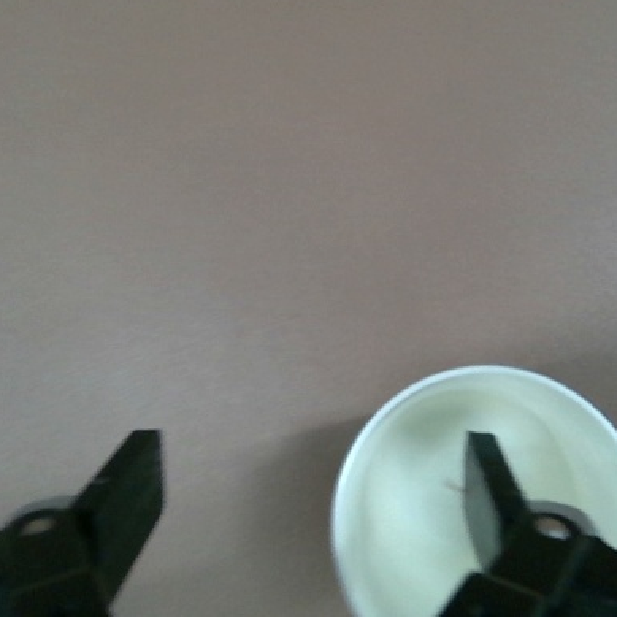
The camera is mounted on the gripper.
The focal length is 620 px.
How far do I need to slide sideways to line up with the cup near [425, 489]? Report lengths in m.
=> Estimate: 0.037 meters to the right.
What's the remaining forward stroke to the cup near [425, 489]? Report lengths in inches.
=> Roughly 2.1 inches ahead of the tips.
